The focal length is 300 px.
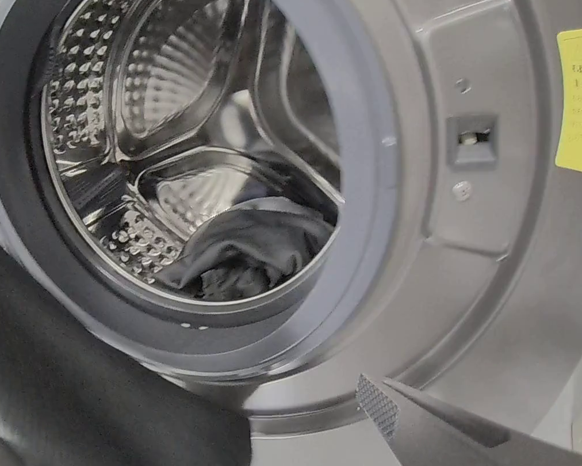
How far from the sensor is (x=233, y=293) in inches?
11.13

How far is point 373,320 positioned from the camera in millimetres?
163

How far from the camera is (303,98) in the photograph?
0.385 m

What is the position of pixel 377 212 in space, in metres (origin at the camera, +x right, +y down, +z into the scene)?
(0.039, -0.009, 0.135)

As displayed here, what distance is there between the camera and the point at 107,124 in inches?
17.32

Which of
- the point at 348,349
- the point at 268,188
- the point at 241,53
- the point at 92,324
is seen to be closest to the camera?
the point at 348,349

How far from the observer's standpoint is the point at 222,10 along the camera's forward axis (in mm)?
353

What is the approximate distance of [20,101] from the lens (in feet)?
0.580

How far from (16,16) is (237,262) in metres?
0.276

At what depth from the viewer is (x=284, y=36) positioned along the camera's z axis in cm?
35.6

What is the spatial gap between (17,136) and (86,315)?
185mm

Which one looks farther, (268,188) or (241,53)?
(268,188)

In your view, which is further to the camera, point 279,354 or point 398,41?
point 279,354

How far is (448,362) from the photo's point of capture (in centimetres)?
16.1

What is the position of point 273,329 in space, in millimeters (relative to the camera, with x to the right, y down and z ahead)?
(-10, 64, 194)

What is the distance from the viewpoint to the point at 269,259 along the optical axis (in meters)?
0.255

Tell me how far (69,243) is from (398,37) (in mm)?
328

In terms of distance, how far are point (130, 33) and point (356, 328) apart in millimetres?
516

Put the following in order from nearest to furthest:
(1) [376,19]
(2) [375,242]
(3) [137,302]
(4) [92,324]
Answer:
(1) [376,19] < (2) [375,242] < (4) [92,324] < (3) [137,302]

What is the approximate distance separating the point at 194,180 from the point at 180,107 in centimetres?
12.4

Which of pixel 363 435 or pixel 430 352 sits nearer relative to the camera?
pixel 430 352

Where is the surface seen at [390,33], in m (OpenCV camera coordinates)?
(0.043, -0.077, 0.106)

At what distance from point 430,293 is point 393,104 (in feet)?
0.300
